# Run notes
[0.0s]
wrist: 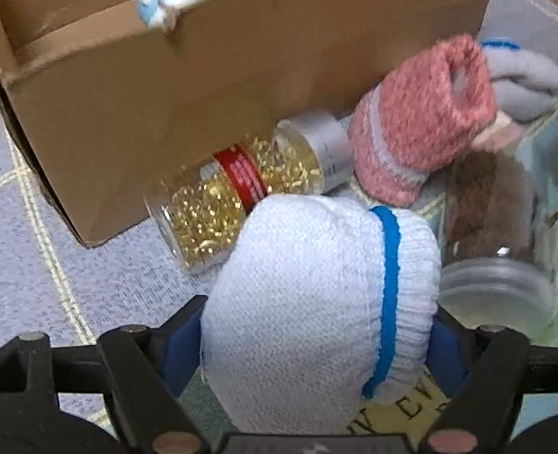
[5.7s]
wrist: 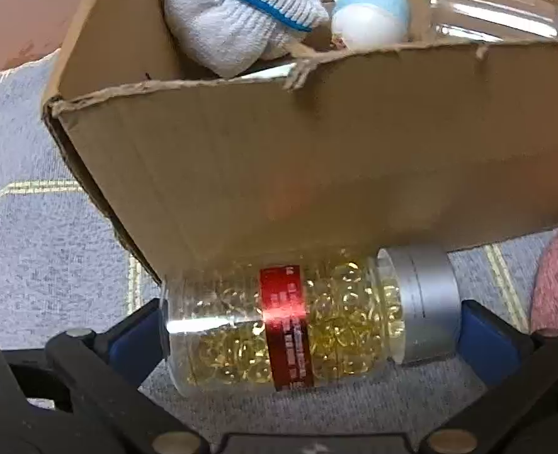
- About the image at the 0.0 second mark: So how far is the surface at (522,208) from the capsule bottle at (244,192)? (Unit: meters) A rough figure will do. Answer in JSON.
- {"estimate_m": 0.12}
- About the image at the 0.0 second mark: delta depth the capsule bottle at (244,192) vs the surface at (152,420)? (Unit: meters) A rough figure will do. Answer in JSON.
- {"estimate_m": 0.12}
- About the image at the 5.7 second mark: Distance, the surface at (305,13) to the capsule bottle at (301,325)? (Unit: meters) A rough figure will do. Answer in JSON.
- {"estimate_m": 0.18}
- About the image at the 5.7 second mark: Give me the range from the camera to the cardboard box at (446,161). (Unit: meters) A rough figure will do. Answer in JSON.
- {"estimate_m": 0.12}
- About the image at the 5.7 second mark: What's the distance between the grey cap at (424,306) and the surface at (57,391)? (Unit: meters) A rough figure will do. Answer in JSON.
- {"estimate_m": 0.10}
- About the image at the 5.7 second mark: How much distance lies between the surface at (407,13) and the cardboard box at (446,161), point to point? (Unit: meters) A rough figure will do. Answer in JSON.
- {"estimate_m": 0.15}
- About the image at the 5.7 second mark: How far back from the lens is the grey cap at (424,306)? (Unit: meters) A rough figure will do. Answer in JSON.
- {"estimate_m": 0.13}
